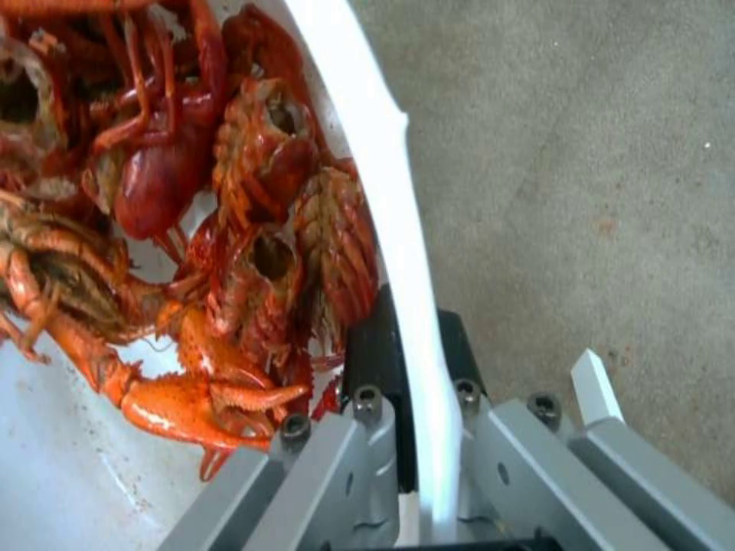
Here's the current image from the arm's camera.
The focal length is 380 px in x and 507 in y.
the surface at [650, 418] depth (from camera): 26.2 inches.
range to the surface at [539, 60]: 24.6 inches.
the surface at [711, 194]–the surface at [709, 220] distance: 1.2 inches.
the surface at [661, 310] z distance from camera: 24.7 inches.
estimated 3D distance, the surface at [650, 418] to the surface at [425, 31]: 25.7 inches.
